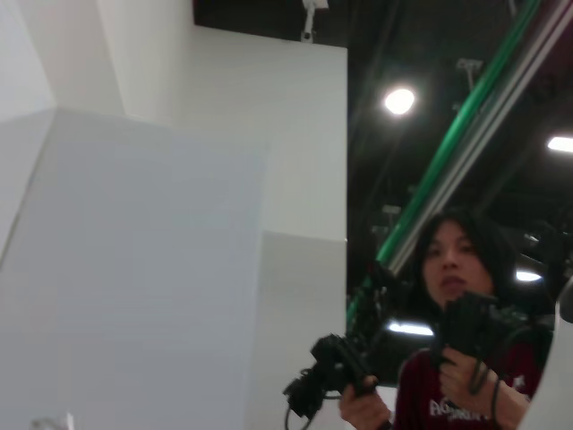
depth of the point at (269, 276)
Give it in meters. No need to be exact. 2.08 meters
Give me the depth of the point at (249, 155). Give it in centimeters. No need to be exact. 106 centimeters
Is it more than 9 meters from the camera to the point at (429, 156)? no
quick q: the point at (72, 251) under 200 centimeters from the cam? yes
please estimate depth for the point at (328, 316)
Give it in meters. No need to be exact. 2.01 meters
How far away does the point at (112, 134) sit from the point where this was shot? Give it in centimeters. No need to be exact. 102 centimeters
